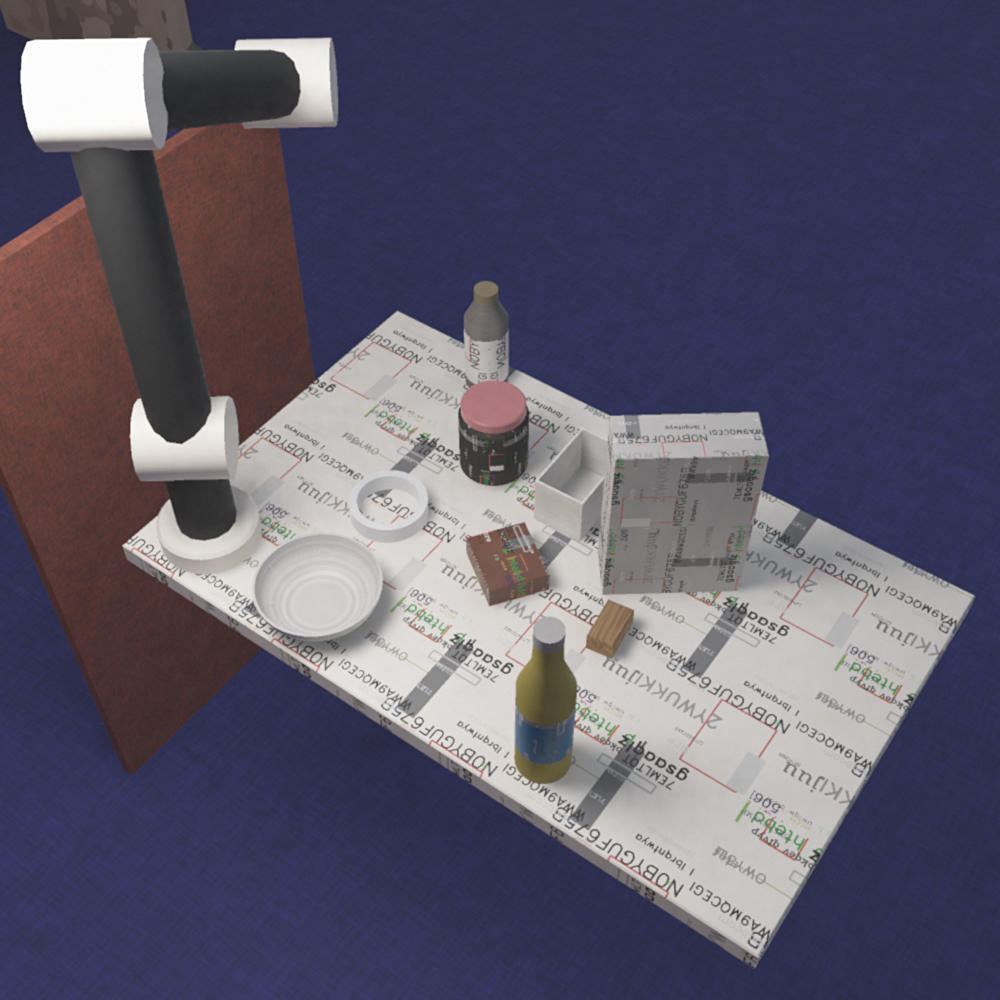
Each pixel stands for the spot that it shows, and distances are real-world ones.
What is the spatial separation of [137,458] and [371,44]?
2633 mm

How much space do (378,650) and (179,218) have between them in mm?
633

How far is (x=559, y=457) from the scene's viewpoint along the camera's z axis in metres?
1.559

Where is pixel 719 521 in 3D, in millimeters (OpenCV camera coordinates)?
(237, 23, 1414)

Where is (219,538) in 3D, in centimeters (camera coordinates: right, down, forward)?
(-32.5, 4.5, 151.7)

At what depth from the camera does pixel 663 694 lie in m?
1.419

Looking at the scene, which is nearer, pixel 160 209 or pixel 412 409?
pixel 160 209

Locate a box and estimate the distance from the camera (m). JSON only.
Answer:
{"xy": [679, 501], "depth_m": 1.387}

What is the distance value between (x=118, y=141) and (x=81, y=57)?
7.1 cm

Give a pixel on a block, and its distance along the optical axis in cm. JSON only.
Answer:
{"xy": [609, 629], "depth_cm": 144.2}

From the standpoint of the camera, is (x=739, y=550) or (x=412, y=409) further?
(x=412, y=409)

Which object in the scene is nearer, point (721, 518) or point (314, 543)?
point (721, 518)

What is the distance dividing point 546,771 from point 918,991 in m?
0.963

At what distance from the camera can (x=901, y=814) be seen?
2.141 meters

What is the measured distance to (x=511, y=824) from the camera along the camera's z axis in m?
2.128

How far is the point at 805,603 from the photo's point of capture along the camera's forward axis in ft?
4.921

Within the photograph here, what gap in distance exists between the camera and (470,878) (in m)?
2.067

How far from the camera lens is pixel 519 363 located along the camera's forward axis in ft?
9.340

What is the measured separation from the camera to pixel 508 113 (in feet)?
11.432
